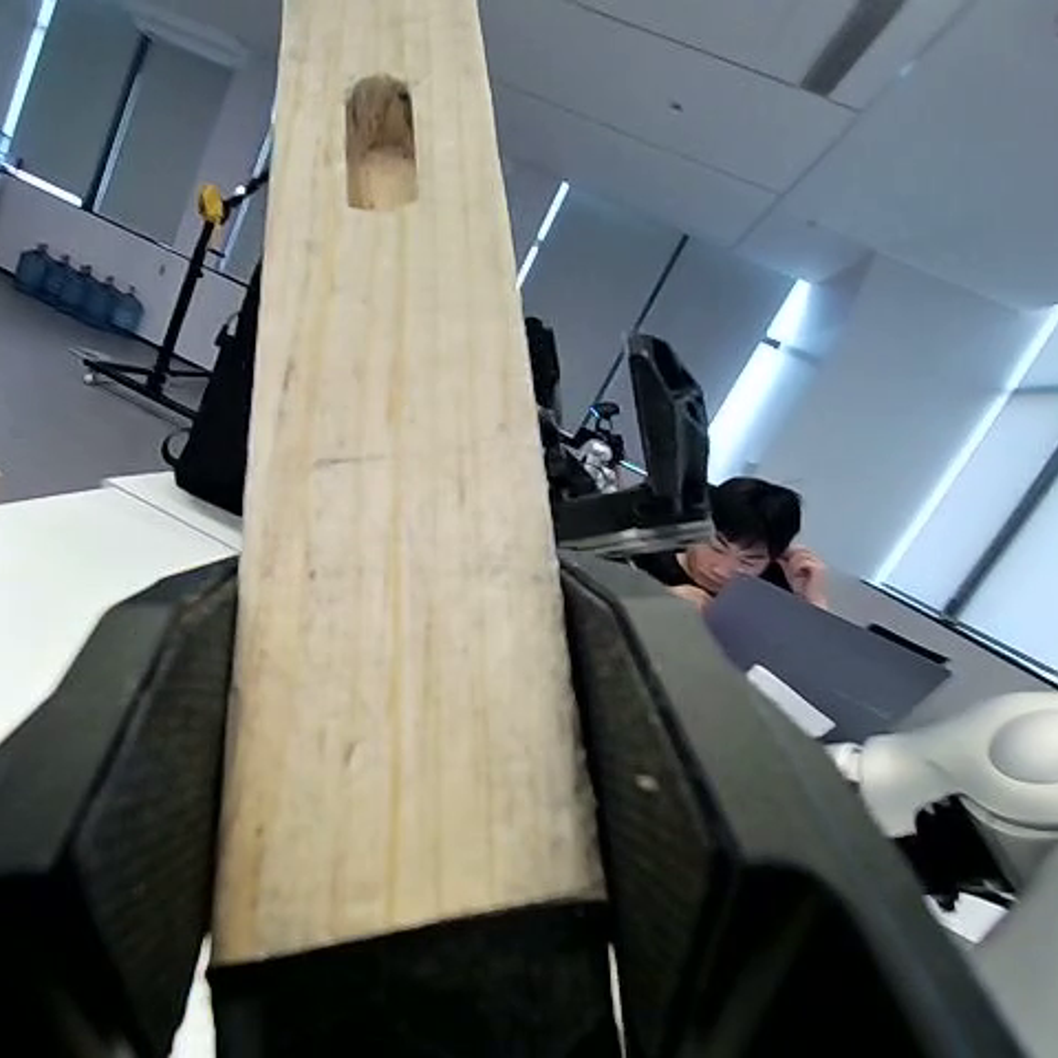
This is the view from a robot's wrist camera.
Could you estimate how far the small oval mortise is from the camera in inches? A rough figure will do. From where the picture was taken, the small oval mortise is about 5 inches away.
